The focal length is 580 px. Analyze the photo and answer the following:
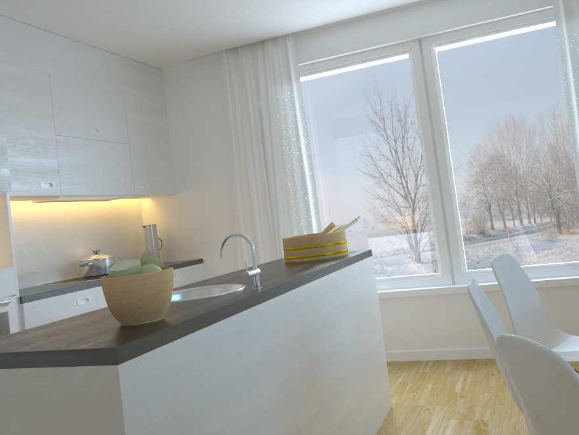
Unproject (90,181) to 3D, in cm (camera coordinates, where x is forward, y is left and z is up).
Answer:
(423, 146, 26)

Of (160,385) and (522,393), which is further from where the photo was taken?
(160,385)

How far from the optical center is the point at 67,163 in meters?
4.04

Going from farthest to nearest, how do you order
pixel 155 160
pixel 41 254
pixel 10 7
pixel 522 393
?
1. pixel 155 160
2. pixel 41 254
3. pixel 10 7
4. pixel 522 393

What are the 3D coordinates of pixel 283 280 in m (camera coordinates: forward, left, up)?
(2.35, 0.02, -0.25)

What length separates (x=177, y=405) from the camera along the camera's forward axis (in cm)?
152

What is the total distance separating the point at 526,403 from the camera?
1.21 meters

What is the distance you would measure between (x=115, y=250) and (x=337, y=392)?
9.65 ft

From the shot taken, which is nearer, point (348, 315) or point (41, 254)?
point (348, 315)

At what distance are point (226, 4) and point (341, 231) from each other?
1.79 m

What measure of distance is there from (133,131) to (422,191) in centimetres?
240

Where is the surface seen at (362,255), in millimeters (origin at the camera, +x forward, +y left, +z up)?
(3346, -420, -217)

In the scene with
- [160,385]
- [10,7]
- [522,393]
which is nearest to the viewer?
[522,393]

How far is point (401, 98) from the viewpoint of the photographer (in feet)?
14.9

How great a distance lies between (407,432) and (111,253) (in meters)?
2.93

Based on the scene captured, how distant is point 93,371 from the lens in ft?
4.45

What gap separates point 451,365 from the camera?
4.26 m

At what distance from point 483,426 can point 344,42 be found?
299 centimetres

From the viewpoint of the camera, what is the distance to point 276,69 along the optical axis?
4.76 m

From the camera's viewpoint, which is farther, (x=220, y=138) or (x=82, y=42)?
(x=220, y=138)

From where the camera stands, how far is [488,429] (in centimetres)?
302

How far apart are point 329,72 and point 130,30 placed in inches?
63.8

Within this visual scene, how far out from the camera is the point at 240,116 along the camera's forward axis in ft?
16.2
